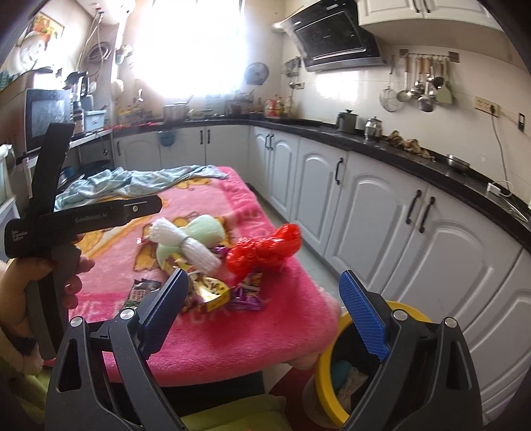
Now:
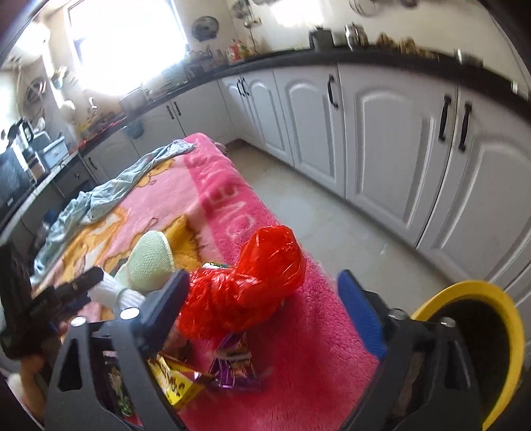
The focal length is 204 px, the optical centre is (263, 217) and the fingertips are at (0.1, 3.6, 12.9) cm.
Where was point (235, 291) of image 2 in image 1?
[270, 243]
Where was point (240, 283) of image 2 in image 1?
[274, 240]
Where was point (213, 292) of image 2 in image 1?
[258, 243]
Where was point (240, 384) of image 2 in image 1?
[250, 303]
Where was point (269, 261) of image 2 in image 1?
[288, 235]
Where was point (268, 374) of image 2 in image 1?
[268, 301]
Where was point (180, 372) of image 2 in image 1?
[222, 282]
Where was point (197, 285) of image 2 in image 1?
[248, 240]
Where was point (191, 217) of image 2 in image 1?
[228, 220]
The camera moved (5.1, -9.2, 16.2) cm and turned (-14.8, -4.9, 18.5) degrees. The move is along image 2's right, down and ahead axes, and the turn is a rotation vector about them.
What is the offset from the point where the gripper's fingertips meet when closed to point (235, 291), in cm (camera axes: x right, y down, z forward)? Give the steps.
Same point in image 1: (270, 243)
Lens distortion: small
With the camera's turn undone = (270, 243) rotated by (14.8, 4.9, -18.5) degrees = (287, 184)
Shift in y = 184 - 291 = -107 px
Pixels from centre = 184 - 217 = -33 px
Depth = (focal length · move down - pixels from centre · move ahead) / shift = (204 · (-9.2) - (-33) · 16.2) / (-107) = (-1876.8 - (-534.6)) / (-107) = -1342.2 / (-107) = 12.5 cm
Right of the camera ≈ -1.8 cm
Down from the camera ≈ 4.8 cm
From the fingertips = (right, down, depth) - fingertips = (-1.8, 4.8, 12.5) - (0.1, 3.6, 12.9) = (-1.9, 1.2, -0.4) cm
Would the fingertips close on that exact spot? yes
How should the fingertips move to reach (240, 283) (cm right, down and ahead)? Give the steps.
Same point in image 1: (274, 240)
Lens distortion: small
With the camera's turn undone = (274, 240) rotated by (14.8, 4.9, -18.5) degrees = (290, 180)
Shift in y = 180 - 283 = -103 px
Pixels from centre = 180 - 217 = -37 px
Depth = (focal length · move down - pixels from centre · move ahead) / shift = (204 · (-9.2) - (-37) · 16.2) / (-103) = (-1876.8 - (-599.4)) / (-103) = -1277.4 / (-103) = 12.4 cm
Right of the camera ≈ -1.4 cm
Down from the camera ≈ 4.2 cm
From the fingertips = (right, down, depth) - fingertips = (-1.4, 4.2, 12.4) - (0.1, 3.6, 12.9) = (-1.5, 0.6, -0.5) cm
Would the fingertips close on that exact spot? yes
